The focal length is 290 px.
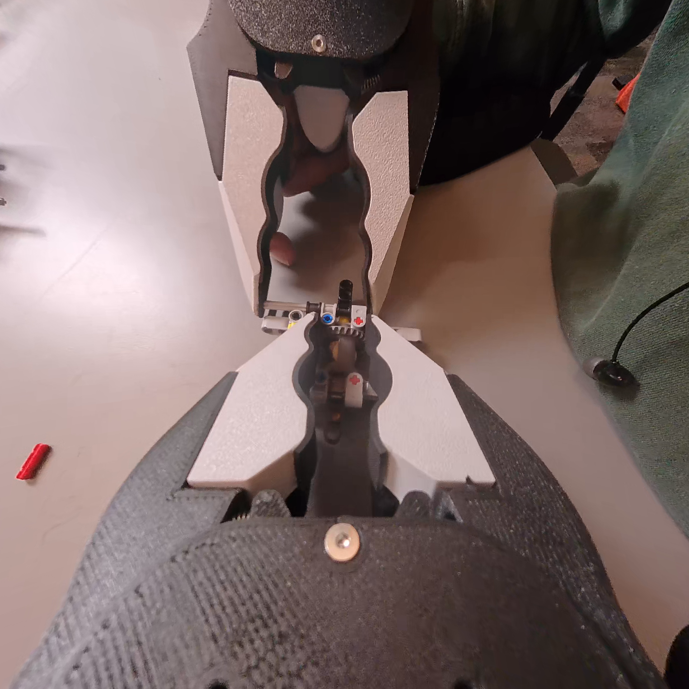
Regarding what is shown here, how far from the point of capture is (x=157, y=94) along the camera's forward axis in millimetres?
245

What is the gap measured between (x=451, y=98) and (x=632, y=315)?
0.211 meters

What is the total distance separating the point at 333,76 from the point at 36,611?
25.7 centimetres

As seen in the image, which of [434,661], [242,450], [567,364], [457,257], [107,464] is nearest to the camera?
[434,661]

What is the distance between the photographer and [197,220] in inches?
7.81

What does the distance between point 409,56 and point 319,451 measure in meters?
0.182

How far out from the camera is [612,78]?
175.0 cm

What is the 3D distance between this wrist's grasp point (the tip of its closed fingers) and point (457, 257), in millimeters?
104

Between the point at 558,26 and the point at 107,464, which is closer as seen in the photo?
the point at 107,464

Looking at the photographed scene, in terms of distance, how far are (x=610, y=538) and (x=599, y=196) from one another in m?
0.211

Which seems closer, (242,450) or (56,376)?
(242,450)

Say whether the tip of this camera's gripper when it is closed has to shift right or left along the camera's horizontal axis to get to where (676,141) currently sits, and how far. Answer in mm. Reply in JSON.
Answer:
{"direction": "right", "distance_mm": 168}

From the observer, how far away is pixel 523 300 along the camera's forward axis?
19.1cm

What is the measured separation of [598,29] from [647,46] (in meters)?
2.675

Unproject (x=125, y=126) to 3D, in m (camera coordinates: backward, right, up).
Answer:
(-0.228, -0.173, 0.172)

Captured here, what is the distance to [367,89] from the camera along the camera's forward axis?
12.6 cm

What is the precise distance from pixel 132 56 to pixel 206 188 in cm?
18.4

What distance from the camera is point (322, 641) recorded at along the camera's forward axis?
4.0 cm

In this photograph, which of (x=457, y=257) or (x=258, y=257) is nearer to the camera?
(x=258, y=257)

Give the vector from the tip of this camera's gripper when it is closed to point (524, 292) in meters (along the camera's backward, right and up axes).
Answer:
(-0.042, 0.121, 0.020)

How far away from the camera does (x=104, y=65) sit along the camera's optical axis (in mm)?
255

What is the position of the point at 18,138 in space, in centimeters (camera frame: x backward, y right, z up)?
(-21.4, -24.2, 15.3)

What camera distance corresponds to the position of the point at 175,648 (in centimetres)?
3.9

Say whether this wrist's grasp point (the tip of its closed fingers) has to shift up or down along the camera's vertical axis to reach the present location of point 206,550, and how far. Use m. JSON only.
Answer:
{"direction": "down", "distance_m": 0.049}

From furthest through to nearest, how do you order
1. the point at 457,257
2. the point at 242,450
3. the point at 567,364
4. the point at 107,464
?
the point at 457,257 > the point at 567,364 > the point at 107,464 > the point at 242,450

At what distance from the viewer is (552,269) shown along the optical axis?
7.96 inches

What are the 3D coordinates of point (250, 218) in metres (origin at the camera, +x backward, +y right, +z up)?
(-0.134, -0.044, 0.059)
